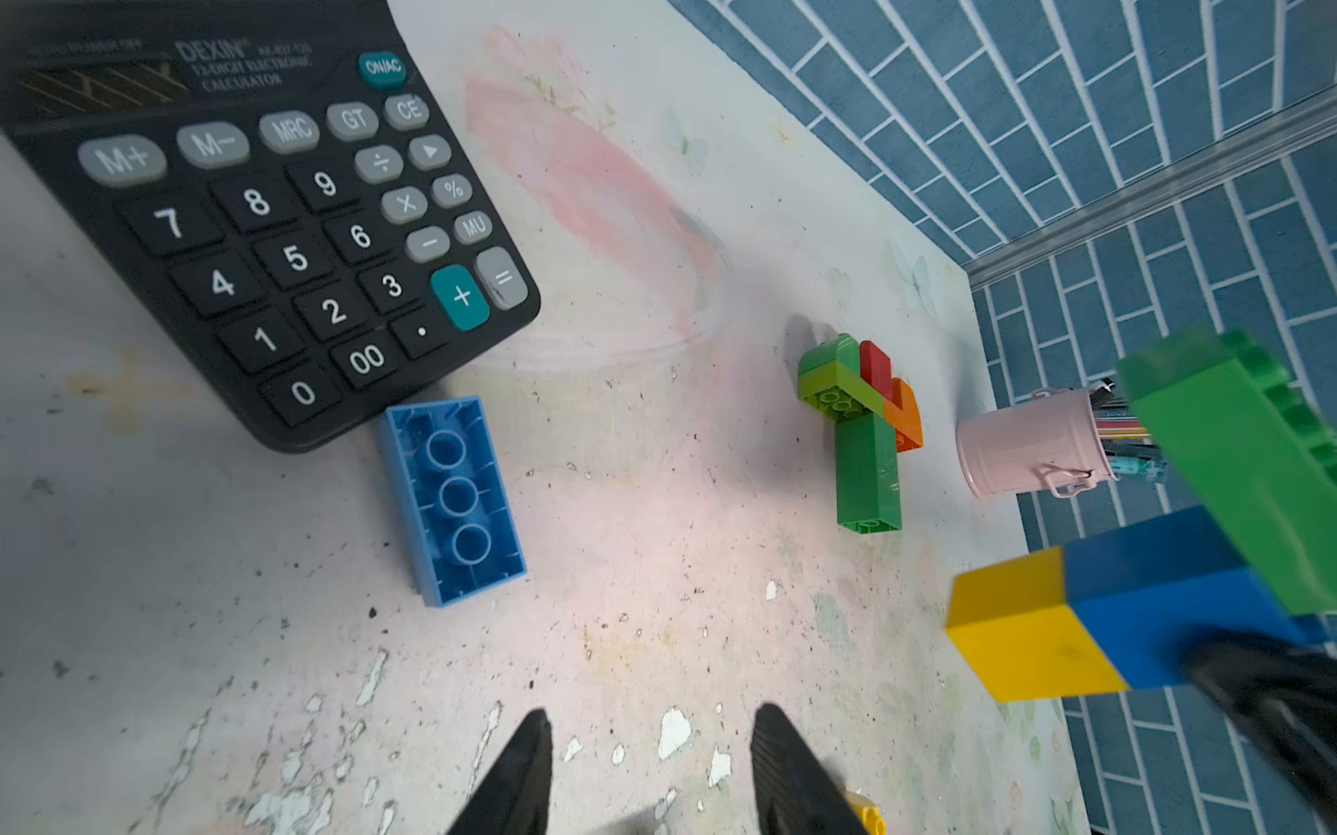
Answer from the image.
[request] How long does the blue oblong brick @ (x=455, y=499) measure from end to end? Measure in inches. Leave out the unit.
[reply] 2.5
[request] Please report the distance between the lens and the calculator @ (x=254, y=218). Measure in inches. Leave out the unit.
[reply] 5.5
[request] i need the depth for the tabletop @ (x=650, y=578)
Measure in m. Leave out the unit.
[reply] 0.231
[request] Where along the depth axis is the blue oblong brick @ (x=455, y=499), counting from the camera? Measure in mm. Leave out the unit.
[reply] 168
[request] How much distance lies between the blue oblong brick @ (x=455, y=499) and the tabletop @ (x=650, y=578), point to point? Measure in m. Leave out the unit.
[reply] 0.103
